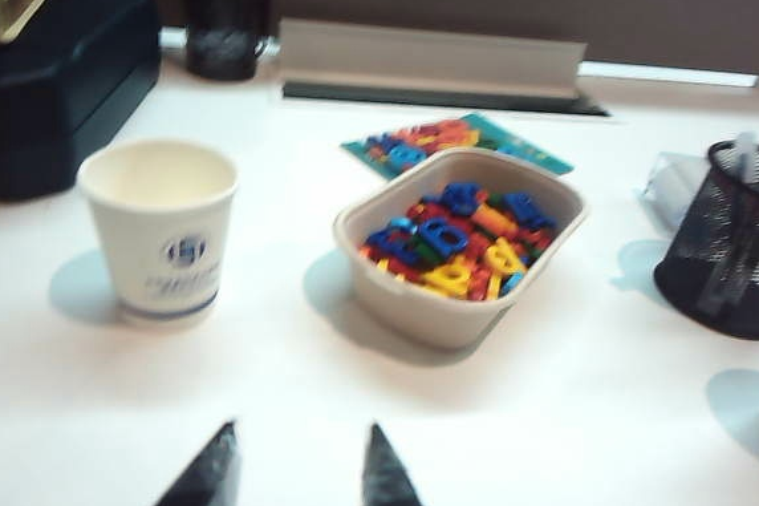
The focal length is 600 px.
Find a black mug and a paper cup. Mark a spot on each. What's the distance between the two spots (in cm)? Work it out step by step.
Black mug: pixel (227, 23), depth ≈ 60.4 cm
Paper cup: pixel (163, 225), depth ≈ 27.5 cm
Offset across the image ≈ 19.6 cm
Depth offset = 60.4 − 27.5 = 32.9 cm
Straight-line distance = √(offset across the image² + depth offset²) = √(19.6² + 32.9²) = 38.3 cm
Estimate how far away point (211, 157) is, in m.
0.323
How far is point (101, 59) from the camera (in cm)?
44.5
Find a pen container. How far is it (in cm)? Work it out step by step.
Position in the image: (722, 245)
Edge pixels: (713, 145), (713, 330)
Span in pixels = 330 − 145 = 185 px
Physical span ≈ 11.7 cm
Distance = focal length × physical span ÷ span in pixels = 600 × 11.7 ÷ 185 = 37.9 cm
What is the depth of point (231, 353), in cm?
31.5
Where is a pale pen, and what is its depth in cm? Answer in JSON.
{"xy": [745, 158], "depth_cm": 35.4}
